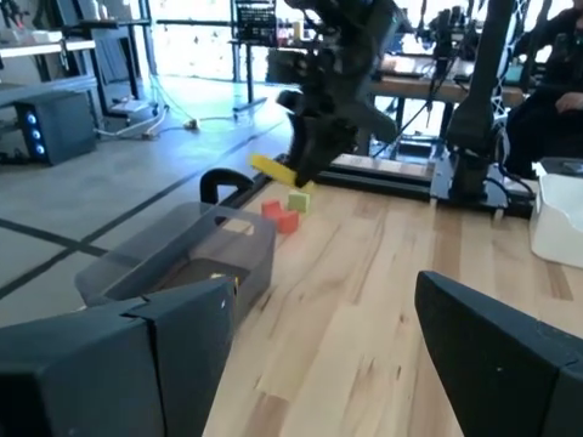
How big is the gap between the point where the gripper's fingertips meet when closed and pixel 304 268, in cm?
42.3

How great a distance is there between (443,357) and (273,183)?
697 millimetres

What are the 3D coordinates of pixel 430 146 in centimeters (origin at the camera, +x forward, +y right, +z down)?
(301.2, 106.0, -55.1)

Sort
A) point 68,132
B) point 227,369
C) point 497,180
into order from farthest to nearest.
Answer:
point 68,132
point 497,180
point 227,369

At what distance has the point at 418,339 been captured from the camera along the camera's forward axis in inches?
16.50

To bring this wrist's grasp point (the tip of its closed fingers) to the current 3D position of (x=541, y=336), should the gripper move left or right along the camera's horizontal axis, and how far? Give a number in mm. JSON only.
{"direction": "right", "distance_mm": 34}

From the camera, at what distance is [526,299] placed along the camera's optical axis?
1.576 ft

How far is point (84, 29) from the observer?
11.831ft

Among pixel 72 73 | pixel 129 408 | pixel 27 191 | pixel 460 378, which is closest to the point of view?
pixel 129 408

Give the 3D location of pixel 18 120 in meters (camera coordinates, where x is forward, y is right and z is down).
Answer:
(3.105, -2.181, -0.782)

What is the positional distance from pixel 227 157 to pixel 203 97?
6.587ft

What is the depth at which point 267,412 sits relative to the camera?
0.339 meters

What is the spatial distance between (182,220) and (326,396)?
283 mm

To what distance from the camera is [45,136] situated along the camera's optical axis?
10.229ft

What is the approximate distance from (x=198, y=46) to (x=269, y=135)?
2008 mm

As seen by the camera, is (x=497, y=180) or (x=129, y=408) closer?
(x=129, y=408)

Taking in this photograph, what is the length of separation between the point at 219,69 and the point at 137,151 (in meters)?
2.210

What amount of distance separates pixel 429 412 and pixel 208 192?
20.42 inches

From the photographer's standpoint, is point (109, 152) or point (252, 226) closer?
point (252, 226)

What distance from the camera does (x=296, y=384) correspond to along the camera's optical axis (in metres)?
0.365

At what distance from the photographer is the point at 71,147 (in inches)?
131.92

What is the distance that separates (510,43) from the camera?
0.580m

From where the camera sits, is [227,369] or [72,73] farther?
[72,73]

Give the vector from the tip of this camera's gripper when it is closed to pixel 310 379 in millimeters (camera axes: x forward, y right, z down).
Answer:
(260, 9, 132)

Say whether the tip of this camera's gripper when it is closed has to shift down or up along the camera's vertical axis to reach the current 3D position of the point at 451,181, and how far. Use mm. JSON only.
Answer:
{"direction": "up", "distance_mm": 88}

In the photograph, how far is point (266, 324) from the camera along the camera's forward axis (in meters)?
0.434

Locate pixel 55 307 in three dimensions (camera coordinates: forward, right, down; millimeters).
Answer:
(1711, -1043, 394)
